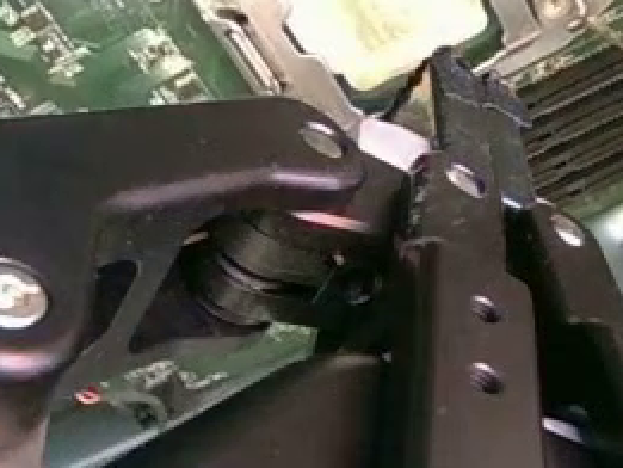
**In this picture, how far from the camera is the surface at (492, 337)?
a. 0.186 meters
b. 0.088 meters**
b.

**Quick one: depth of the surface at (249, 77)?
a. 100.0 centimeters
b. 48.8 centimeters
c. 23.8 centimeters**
c.

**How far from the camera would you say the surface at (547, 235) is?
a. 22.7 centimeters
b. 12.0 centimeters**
b.

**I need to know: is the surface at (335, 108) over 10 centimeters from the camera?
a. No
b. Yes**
b.

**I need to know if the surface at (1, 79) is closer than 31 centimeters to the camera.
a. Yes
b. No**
a.

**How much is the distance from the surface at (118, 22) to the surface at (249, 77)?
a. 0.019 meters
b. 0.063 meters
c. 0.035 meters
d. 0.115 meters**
c.

